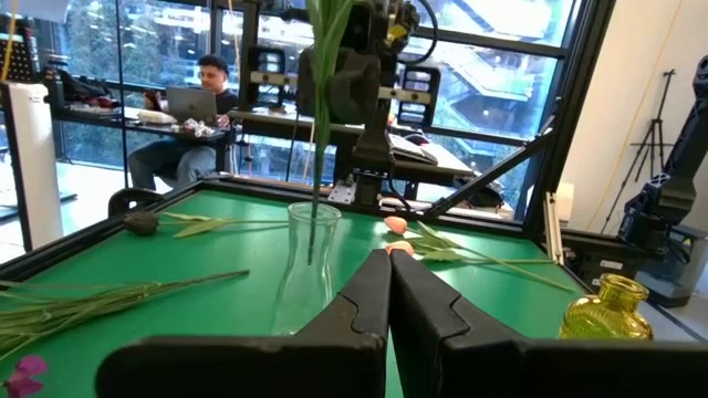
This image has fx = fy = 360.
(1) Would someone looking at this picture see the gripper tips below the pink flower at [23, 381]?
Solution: no
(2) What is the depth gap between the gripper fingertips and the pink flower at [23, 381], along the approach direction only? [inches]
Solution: 4.1
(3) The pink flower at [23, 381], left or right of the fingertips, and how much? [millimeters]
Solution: left 256
